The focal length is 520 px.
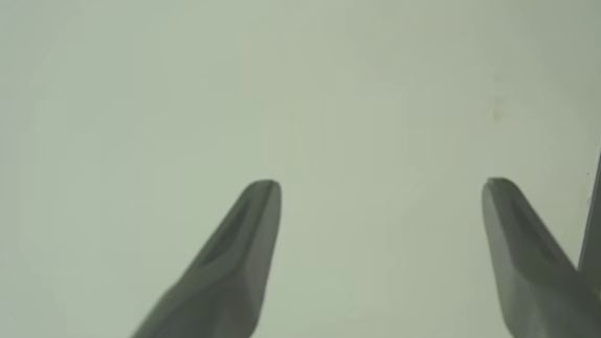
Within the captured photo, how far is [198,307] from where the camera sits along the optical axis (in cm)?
8.1

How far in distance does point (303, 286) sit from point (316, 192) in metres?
0.146

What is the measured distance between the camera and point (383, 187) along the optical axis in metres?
0.636

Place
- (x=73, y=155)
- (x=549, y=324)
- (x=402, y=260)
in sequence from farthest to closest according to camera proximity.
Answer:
1. (x=402, y=260)
2. (x=73, y=155)
3. (x=549, y=324)

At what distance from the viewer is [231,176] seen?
0.619 m

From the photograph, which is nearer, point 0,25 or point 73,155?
point 0,25

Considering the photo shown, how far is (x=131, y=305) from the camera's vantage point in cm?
70.0

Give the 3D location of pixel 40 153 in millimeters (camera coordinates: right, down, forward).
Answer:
(-270, -18, 597)

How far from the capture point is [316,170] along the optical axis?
620mm

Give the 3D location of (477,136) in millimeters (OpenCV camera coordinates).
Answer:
(218, -39, 606)

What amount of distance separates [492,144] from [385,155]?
5.39 inches

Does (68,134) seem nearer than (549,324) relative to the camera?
No

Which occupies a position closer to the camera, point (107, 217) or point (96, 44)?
point (96, 44)

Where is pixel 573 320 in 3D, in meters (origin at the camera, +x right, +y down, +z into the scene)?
(0.039, 0.022, 0.070)

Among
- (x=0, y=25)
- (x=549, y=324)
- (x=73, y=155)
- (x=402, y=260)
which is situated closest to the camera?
(x=549, y=324)

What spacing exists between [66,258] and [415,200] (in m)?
0.419

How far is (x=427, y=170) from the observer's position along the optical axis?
0.626 m

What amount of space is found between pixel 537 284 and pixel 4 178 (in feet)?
2.084

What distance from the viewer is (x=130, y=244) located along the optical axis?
0.658 metres

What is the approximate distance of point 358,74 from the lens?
564mm

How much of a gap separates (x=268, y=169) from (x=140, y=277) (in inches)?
8.46

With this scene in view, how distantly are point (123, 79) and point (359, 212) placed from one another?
1.008ft

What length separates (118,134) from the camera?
590 millimetres
